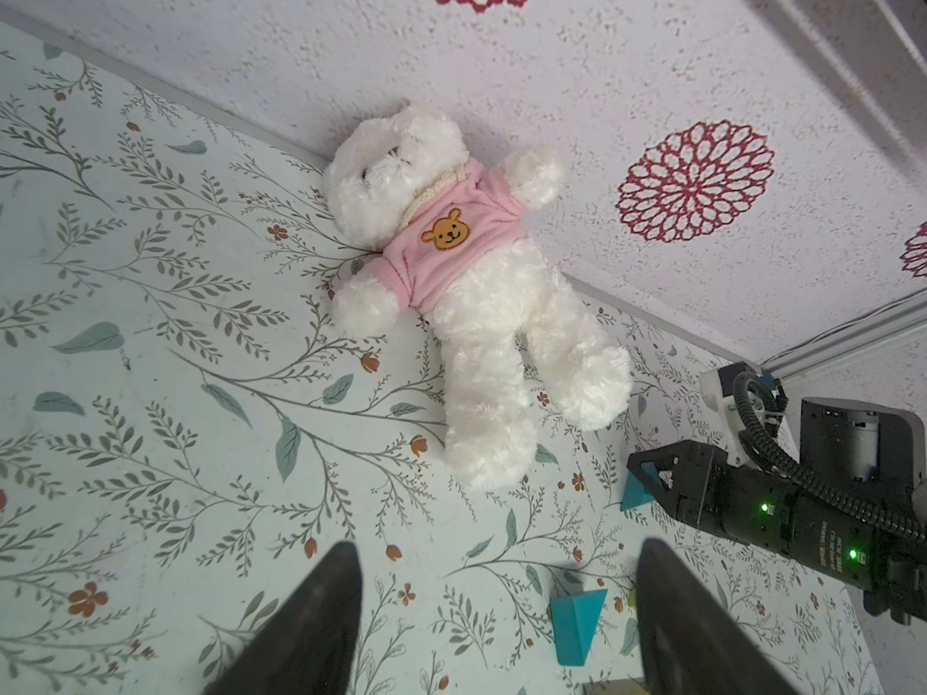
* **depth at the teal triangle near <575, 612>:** 0.35 m
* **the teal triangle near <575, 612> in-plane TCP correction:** right 0.05 m and down 0.26 m
